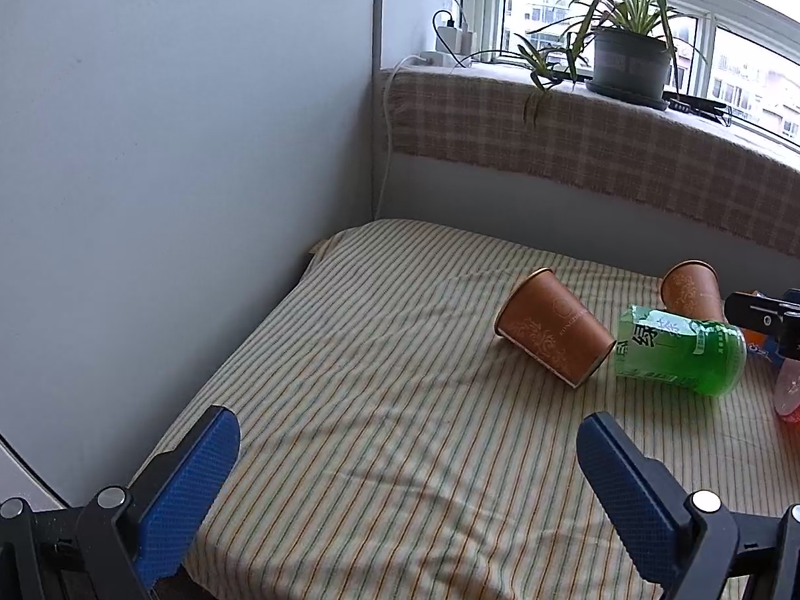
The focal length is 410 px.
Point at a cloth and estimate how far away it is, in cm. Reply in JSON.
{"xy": [404, 507], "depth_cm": 22.4}
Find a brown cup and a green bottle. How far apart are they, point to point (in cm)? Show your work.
Brown cup: at (541, 315), depth ≈ 30.0 cm
Green bottle: at (659, 345), depth ≈ 28.1 cm
Gap across the image ≈ 10.3 cm
Depth gap = 30.0 - 28.1 = 1.9 cm
Distance = √(gap across the image² + depth gap²) = √(10.3² + 1.9²) = 10.5 cm
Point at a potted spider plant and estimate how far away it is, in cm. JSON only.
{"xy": [626, 18], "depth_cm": 44.6}
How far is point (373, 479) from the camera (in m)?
0.240
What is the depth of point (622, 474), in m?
0.080
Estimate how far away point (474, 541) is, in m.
0.204
